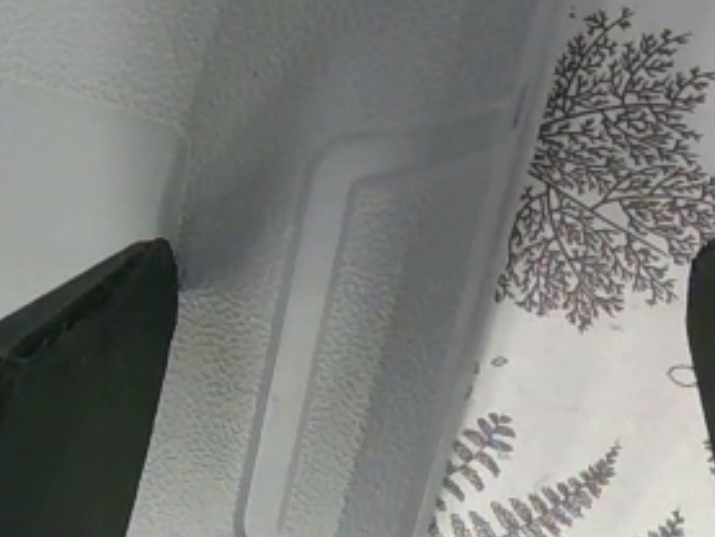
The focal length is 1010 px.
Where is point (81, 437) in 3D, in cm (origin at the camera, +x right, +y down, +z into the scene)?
(-3.0, 1.8, 11.6)

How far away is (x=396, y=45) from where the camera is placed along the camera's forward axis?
0.422 feet

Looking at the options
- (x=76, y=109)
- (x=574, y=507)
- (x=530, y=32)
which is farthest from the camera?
(x=574, y=507)

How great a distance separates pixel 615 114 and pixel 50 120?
0.307 feet

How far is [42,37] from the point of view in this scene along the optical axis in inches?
5.65

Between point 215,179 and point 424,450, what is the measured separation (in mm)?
52

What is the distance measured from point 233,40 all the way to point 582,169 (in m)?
0.074

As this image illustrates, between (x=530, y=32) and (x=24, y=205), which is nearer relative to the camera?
(x=530, y=32)

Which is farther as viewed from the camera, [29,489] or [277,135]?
[277,135]

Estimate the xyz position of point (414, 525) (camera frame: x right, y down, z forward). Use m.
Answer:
(0.009, 0.040, 0.166)

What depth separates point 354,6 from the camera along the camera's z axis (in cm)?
12.8

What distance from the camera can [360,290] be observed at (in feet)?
0.477

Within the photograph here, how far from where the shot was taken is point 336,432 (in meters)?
0.158

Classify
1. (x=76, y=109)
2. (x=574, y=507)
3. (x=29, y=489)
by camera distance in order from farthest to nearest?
1. (x=574, y=507)
2. (x=76, y=109)
3. (x=29, y=489)

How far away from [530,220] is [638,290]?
0.078 ft

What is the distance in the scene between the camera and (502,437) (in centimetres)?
20.7

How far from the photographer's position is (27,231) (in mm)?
159

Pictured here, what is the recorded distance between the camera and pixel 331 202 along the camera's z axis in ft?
0.461

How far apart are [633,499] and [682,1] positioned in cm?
9.8

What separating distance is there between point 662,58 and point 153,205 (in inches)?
3.45

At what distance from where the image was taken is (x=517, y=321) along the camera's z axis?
19.6cm

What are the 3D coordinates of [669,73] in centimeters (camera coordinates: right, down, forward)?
(5.4, -3.3, 16.8)

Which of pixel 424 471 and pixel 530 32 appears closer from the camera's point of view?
pixel 530 32
